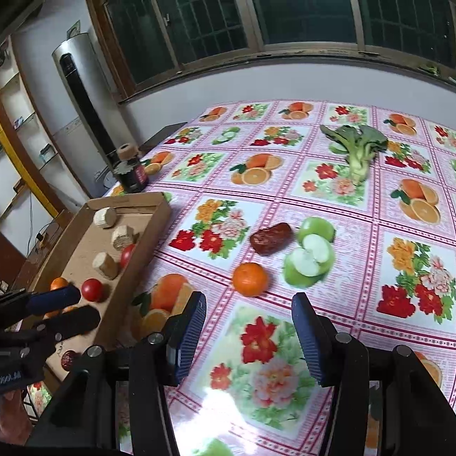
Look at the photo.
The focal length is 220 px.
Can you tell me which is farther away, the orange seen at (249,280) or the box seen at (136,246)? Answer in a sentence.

Of the orange seen at (249,280) and the box seen at (136,246), the more remote from the camera is the box.

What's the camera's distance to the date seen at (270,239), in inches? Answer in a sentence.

The range from the camera to the date seen at (270,239) is 8.2 in.

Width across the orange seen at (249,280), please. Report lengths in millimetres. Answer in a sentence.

Width-wise, the orange seen at (249,280) comes in at 33 mm.

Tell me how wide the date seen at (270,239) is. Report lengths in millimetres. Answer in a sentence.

The date seen at (270,239) is approximately 26 mm in width.

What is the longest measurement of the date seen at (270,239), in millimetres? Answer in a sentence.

Along its longest axis, the date seen at (270,239) measures 44 mm.

